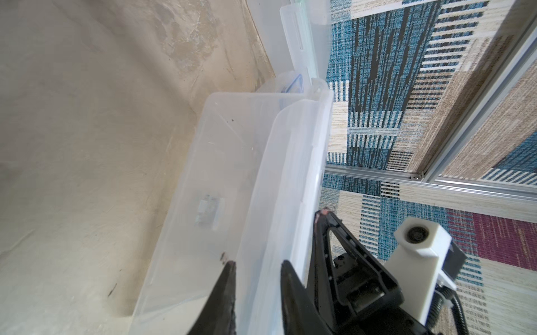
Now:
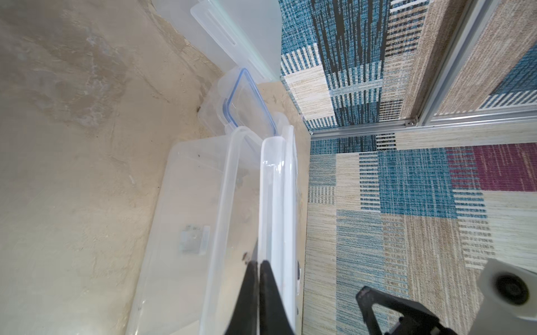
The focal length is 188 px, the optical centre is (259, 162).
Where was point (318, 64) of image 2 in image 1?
[345, 100]
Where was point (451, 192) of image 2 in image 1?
hidden
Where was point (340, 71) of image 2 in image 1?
[362, 112]
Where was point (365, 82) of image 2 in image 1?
[382, 128]
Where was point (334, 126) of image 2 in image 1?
[343, 163]
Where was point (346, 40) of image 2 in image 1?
[376, 84]
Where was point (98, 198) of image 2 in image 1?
[169, 133]
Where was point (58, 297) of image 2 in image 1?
[115, 210]
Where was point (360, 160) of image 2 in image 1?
[363, 201]
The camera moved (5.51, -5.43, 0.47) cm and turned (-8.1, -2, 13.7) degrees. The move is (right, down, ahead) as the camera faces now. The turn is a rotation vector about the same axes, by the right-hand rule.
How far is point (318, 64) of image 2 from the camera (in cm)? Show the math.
Match in image 1: (345, 100)
Lens distortion: small, but non-square pixels can throw off triangulation
Estimated depth ≈ 50.7 cm
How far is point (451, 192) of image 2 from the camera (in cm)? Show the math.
Match in image 1: hidden, so can't triangulate
Estimated depth ≈ 58.0 cm
